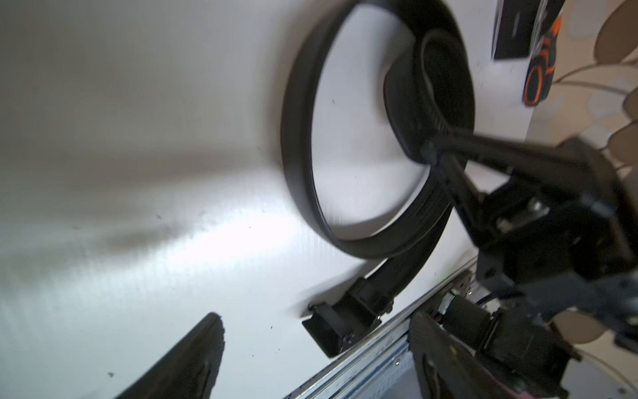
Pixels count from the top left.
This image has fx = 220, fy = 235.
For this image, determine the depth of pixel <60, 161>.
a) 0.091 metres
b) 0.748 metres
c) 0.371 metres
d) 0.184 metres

a

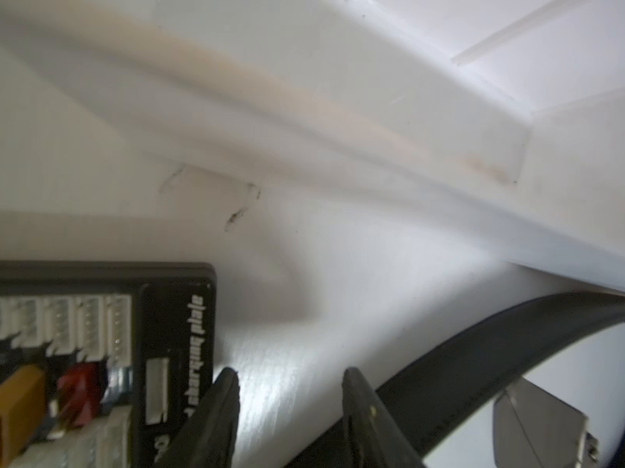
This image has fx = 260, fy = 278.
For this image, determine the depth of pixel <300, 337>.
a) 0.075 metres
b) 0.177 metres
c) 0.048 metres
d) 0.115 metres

d

